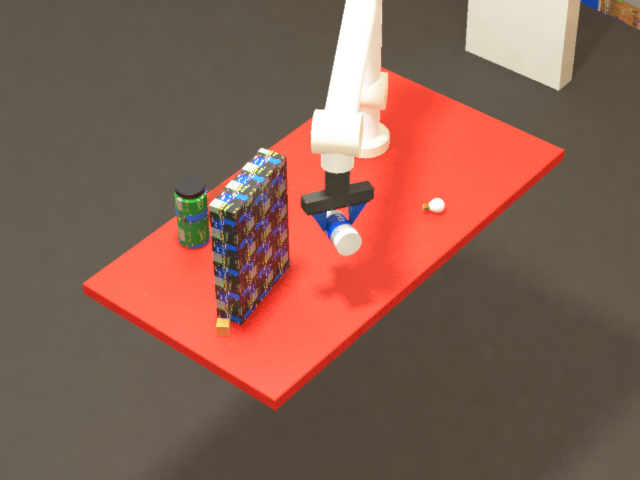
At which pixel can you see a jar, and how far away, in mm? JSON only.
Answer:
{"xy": [192, 212], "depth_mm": 3257}

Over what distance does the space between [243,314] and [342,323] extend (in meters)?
0.197

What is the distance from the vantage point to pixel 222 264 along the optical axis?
3.068 m

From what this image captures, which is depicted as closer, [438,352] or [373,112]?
[373,112]

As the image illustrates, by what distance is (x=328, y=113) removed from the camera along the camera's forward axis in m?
2.997

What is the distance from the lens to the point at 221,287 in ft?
10.207

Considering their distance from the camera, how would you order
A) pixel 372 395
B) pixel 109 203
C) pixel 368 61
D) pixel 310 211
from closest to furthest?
pixel 310 211
pixel 368 61
pixel 372 395
pixel 109 203

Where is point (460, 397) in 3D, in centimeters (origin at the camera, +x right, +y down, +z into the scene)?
(37.0, 41.5, 417.6)

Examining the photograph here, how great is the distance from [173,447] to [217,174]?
1.124 metres

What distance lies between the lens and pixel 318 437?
13.367ft

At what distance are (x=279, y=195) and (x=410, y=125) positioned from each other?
62.5cm

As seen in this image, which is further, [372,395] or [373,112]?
[372,395]

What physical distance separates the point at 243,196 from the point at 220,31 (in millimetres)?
2597

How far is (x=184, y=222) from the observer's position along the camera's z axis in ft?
10.755

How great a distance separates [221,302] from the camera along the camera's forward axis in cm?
313.9

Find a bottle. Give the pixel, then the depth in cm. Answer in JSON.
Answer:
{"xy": [342, 233], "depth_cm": 308.1}

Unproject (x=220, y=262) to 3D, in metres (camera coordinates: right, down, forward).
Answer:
(-0.192, 0.044, 3.067)

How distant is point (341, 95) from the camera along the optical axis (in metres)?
3.037

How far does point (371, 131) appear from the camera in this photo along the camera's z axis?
353.4 centimetres
